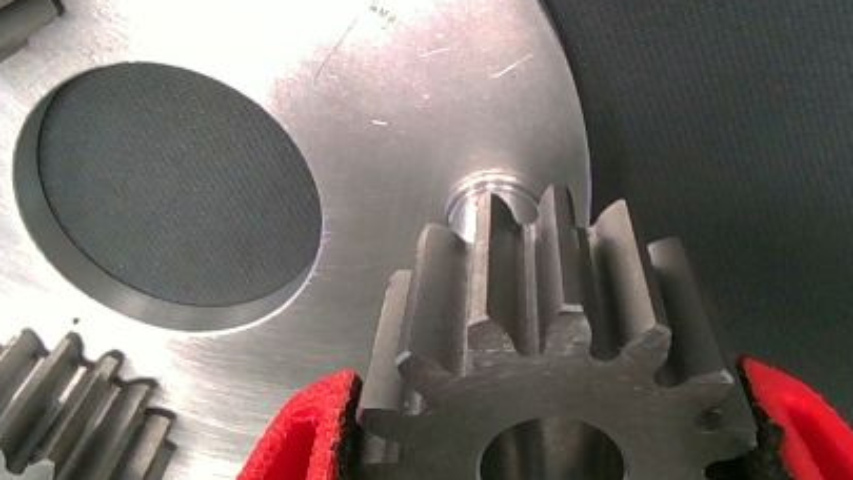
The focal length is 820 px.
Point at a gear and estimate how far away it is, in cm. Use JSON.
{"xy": [557, 413], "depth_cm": 8.1}
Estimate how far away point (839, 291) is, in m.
0.143
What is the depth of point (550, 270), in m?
0.083
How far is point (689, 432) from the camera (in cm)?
8.2
